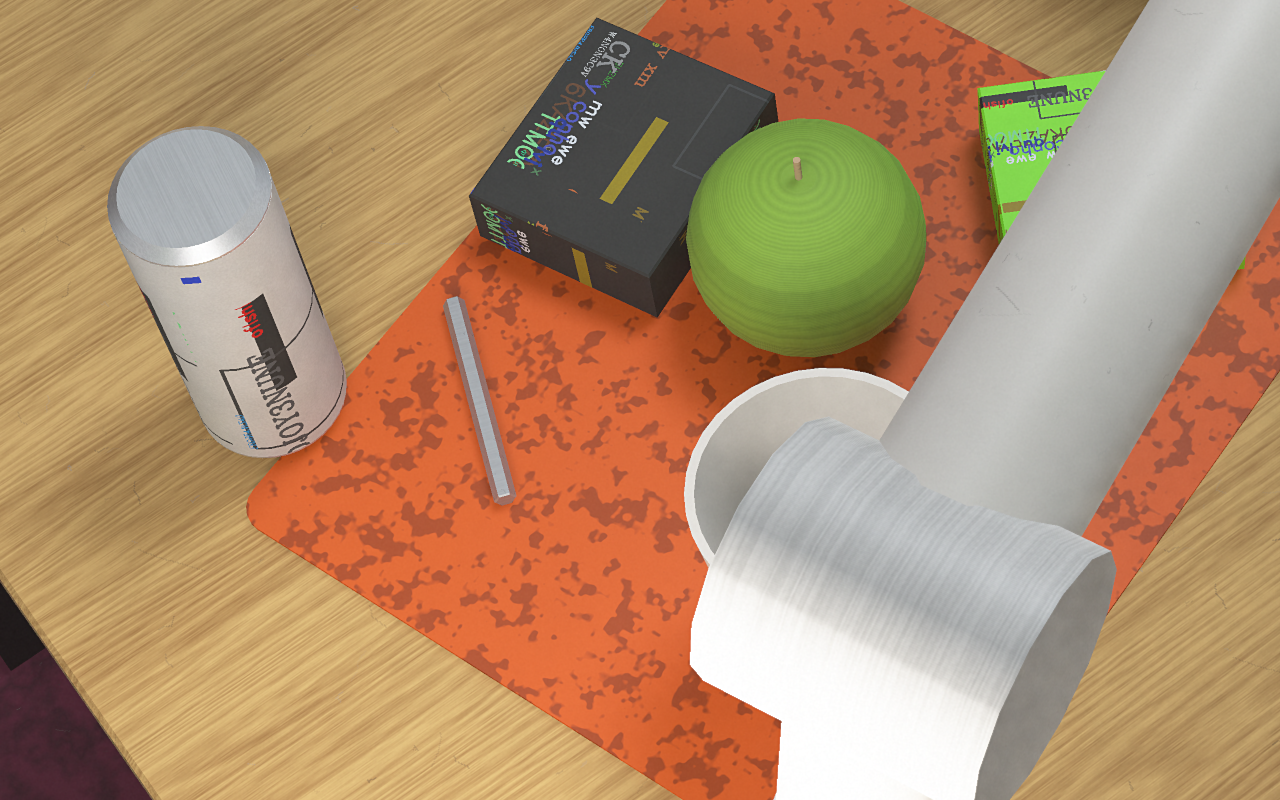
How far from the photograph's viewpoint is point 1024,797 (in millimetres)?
1022

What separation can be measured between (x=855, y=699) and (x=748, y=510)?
0.041 m

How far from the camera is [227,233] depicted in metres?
1.001

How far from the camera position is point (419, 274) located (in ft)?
3.764

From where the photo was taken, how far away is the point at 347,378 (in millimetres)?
1127

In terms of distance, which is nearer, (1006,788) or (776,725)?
(1006,788)

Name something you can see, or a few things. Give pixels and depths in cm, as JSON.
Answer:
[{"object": "can", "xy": [228, 289], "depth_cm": 101.7}]

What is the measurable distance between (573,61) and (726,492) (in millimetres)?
218

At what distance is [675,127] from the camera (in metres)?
1.131

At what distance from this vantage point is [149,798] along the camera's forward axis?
1845 millimetres

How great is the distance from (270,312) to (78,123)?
0.197 meters

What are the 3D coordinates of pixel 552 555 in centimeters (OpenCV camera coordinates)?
(-3.0, 5.3, 108.3)

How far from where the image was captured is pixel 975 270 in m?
1.120

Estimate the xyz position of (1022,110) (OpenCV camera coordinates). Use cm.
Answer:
(13.4, -10.1, 111.8)

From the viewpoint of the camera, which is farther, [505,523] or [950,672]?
[505,523]

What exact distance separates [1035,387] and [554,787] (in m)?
0.458

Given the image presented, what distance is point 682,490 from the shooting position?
1090mm

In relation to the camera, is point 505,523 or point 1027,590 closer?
point 1027,590
